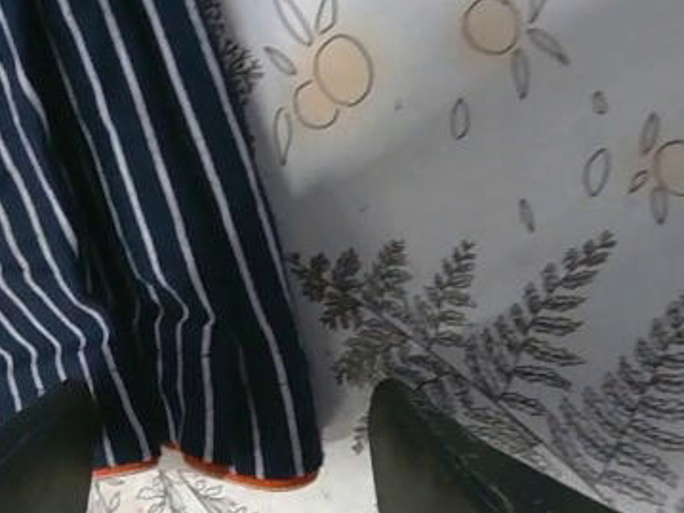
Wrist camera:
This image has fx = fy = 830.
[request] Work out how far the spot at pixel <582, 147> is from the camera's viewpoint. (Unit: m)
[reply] 0.129
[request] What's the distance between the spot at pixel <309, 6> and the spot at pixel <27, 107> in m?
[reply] 0.056
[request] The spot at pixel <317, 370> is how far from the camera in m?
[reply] 0.157
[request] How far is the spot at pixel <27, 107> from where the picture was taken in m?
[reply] 0.148
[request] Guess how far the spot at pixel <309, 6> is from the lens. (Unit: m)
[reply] 0.135
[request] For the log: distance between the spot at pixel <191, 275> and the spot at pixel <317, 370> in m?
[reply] 0.030
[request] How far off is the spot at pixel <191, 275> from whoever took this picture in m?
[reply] 0.149
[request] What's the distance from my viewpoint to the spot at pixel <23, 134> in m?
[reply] 0.150
